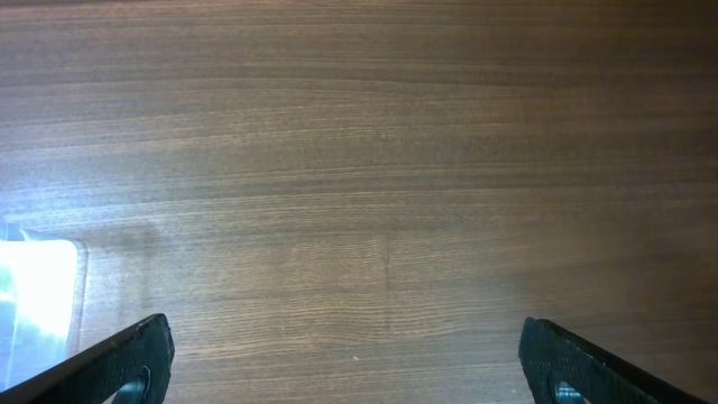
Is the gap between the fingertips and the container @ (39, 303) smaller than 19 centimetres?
No

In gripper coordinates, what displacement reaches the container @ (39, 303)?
Left by 29.4 centimetres; down by 15.4 centimetres; forward by 19.1 centimetres

